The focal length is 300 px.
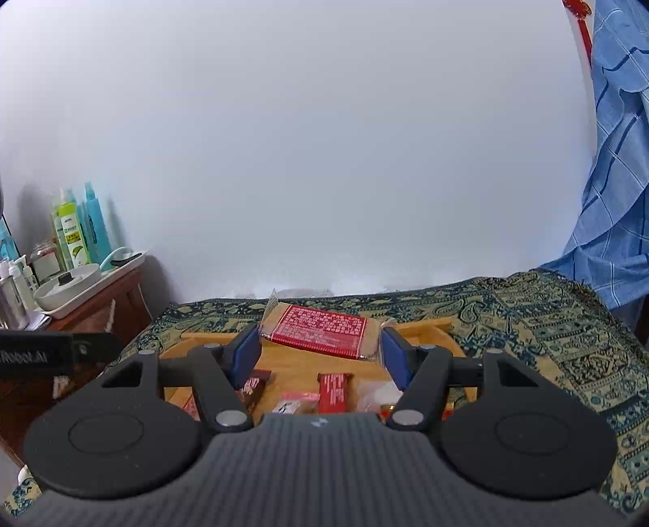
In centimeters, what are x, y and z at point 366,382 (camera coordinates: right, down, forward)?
(4.5, 12.5, 28.5)

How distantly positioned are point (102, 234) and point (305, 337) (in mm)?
672

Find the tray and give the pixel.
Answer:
[284, 358]

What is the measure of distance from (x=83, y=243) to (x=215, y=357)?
0.670m

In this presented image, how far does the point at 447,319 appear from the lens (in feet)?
1.165

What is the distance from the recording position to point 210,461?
4.2 cm

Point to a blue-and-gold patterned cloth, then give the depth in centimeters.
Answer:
(548, 336), 30.5 centimeters

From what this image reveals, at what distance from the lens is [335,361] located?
34.5 cm

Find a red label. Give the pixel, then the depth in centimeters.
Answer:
(320, 332), 14.6 centimeters

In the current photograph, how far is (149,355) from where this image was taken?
80mm

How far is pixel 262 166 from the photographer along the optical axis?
1.767 ft

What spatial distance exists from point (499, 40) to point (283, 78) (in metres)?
0.425

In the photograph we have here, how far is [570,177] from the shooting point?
0.457 metres

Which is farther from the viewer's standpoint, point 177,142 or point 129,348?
point 177,142

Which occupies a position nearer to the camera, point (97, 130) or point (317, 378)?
point (317, 378)

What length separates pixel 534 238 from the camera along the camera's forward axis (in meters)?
0.514

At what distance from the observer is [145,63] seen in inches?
18.69

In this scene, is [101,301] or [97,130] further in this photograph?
[97,130]

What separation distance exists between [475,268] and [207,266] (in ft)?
1.842

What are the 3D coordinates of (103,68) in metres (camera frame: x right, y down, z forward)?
(-0.528, -0.461, 0.480)

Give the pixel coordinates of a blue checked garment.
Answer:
(616, 161)
